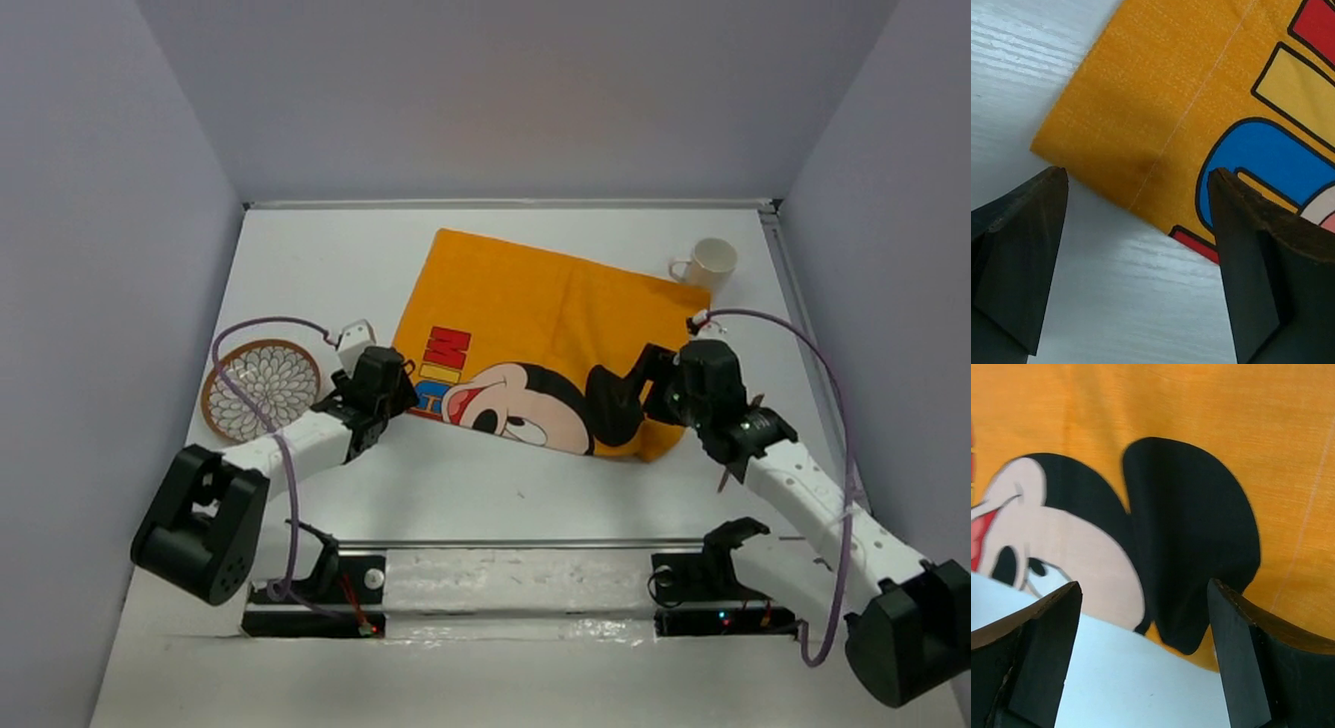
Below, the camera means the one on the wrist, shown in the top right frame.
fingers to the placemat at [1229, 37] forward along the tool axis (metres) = 0.061
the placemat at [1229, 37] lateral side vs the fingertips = right
